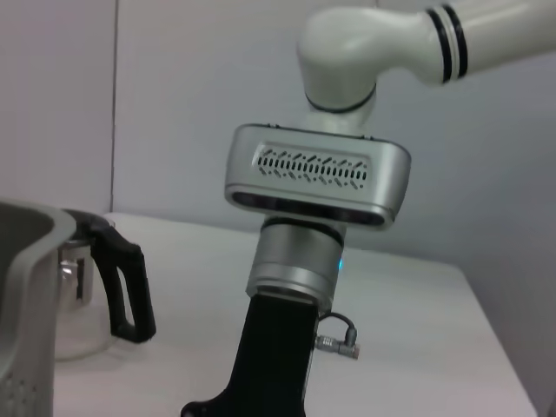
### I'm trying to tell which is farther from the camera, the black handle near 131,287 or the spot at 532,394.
Farther: the spot at 532,394

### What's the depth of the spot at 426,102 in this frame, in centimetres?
I'd estimate 79.8 centimeters.

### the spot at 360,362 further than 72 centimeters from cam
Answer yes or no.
No.

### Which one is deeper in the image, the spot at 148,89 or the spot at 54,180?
The spot at 148,89 is further away.

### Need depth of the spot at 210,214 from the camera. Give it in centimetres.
88.6 centimeters.

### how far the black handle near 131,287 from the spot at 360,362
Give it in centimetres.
Close to 23.6 centimeters.

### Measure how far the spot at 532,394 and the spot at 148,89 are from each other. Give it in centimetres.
About 81.6 centimeters.

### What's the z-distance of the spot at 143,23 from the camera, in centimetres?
About 80.4 centimeters from the camera.

